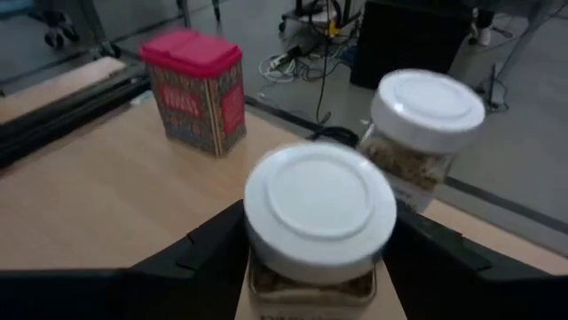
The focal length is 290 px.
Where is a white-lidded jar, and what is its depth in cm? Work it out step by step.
Pixel: (427, 108)
Opposite edges: (372, 102), (453, 157)
Size in pixels = sqrt((453 - 372)**2 + (157 - 102)**2) = 98 px
Physical size ~ 4.2 cm
Distance from the camera = focal length * physical size / size in pixels = 290 * 4.2 / 98 = 12.4 cm
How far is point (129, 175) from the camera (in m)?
0.224
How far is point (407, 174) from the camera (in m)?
0.131
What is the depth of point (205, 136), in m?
0.231
